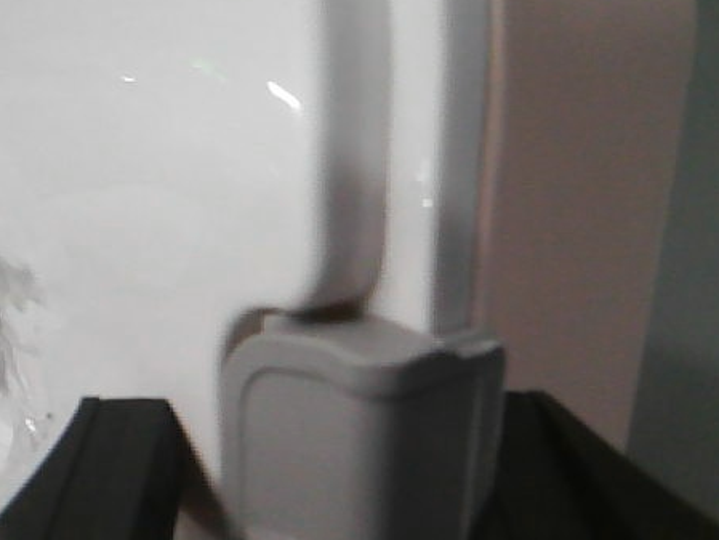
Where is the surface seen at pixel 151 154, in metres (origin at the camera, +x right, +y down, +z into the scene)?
(-0.027, -0.015, 0.099)

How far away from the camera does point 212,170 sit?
0.302 feet

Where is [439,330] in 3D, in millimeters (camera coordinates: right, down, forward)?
(9, 7, 88)

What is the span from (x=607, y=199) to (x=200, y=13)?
0.190ft

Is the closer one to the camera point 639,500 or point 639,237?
point 639,500

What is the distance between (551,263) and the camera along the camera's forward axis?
4.02 inches

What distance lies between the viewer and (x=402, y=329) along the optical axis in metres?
0.087

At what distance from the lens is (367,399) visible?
0.260ft

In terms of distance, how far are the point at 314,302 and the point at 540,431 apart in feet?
0.105

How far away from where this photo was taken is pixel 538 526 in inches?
3.26

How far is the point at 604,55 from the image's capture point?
0.310 ft

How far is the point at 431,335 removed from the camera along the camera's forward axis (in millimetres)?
87

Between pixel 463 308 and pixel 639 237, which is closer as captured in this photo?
pixel 463 308

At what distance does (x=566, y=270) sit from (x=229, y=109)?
0.049 meters

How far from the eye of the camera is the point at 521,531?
0.270ft

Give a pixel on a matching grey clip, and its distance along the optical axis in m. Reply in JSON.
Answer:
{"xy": [353, 483], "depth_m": 0.083}
